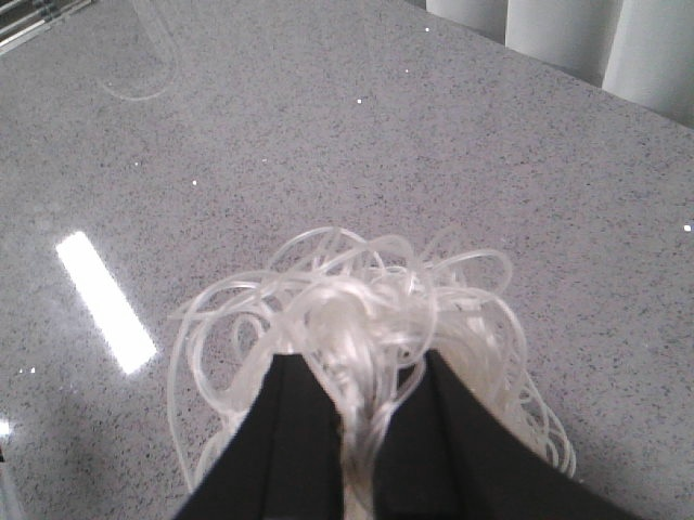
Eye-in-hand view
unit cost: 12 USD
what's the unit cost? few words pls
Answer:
12 USD
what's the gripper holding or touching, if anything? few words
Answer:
bundle of whitish noodle-like strands
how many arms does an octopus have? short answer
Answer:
eight arms
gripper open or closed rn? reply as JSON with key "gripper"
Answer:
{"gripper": "closed"}
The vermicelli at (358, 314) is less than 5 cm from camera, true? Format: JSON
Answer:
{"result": false}
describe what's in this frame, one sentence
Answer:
A dark two-fingered gripper is pinching a tangled bundle of whitish, noodle-like strands over a grey speckled surface, with white objects at the top right edge.
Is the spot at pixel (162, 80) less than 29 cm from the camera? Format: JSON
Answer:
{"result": false}
